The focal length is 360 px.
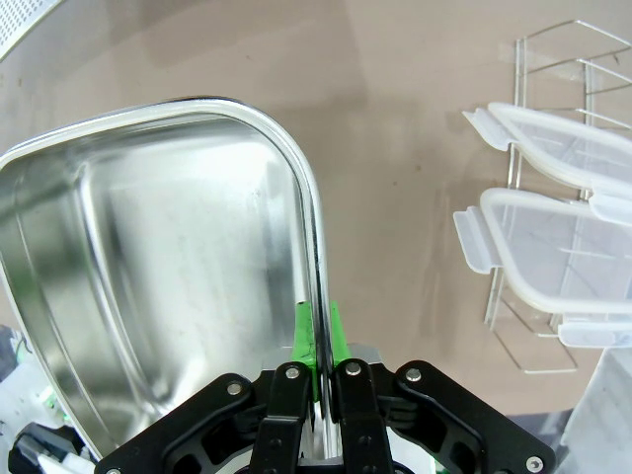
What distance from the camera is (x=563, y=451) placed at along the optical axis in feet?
4.22

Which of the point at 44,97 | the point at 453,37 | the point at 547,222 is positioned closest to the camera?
the point at 453,37

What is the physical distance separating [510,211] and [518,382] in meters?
0.22

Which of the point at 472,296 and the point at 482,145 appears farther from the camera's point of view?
the point at 472,296

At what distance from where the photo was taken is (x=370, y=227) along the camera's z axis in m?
0.34

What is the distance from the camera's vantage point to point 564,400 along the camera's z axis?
378mm

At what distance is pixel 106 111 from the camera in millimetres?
340

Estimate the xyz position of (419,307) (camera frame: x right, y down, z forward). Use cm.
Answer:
(10.8, 6.5, 36.3)

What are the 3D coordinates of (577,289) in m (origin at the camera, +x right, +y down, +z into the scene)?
(0.297, 0.051, 0.331)

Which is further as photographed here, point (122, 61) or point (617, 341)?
point (122, 61)

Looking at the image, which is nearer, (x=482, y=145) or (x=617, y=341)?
(x=617, y=341)

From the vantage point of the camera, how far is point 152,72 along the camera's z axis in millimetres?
323

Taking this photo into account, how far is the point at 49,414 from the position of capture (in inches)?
23.72

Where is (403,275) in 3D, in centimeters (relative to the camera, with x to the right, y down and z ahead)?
(8.8, 3.0, 35.5)

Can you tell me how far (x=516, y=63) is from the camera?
0.28 m

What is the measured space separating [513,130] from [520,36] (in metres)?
0.16

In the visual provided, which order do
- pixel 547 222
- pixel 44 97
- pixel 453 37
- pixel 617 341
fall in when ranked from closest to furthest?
1. pixel 617 341
2. pixel 453 37
3. pixel 547 222
4. pixel 44 97

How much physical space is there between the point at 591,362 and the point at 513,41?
0.40 metres

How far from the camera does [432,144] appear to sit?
0.32 metres

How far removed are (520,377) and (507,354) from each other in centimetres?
4.8

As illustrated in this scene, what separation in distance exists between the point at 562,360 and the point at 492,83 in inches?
13.34

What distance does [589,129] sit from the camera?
28.0cm

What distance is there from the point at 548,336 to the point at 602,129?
0.796 feet
